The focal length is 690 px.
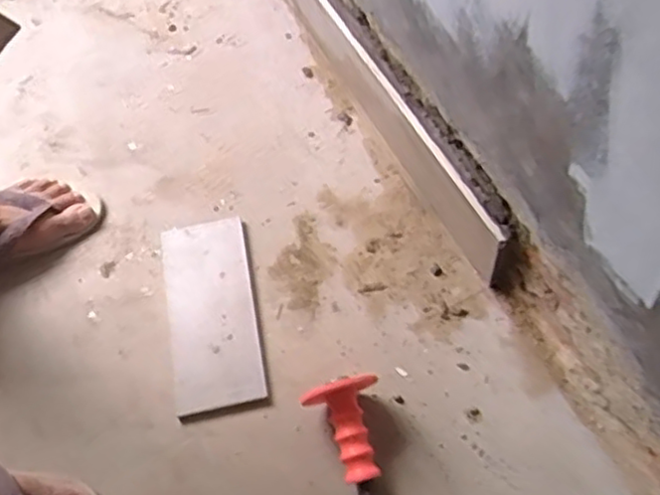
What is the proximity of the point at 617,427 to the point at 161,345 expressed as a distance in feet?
1.54

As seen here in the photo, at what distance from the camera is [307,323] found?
2.479 ft

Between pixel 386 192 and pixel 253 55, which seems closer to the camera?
pixel 386 192

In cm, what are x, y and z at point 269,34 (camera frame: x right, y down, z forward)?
(-8.4, -29.7, 97.3)

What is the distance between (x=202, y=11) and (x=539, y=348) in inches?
26.10

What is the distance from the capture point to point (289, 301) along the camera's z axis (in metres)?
0.77

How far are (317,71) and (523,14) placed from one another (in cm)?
51.7

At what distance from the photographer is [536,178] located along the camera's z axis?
0.53m

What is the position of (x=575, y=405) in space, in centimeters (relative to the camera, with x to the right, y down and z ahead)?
(24.7, 15.9, 69.0)

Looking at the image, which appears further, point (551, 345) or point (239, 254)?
point (239, 254)

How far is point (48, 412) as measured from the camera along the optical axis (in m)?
0.73

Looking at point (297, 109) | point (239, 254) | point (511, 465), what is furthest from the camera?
point (297, 109)

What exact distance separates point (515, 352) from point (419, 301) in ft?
0.38

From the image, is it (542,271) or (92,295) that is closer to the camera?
(542,271)

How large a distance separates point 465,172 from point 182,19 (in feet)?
1.69

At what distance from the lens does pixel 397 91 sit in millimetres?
781

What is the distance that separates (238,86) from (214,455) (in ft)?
1.58

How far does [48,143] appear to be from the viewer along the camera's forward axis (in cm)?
92.7

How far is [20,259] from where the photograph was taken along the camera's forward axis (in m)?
0.83

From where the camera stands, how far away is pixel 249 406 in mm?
715

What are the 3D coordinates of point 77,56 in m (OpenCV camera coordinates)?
(-0.359, -0.272, 1.002)

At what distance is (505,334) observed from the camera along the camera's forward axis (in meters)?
0.73

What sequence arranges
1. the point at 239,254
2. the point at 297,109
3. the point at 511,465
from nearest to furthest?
the point at 511,465 → the point at 239,254 → the point at 297,109
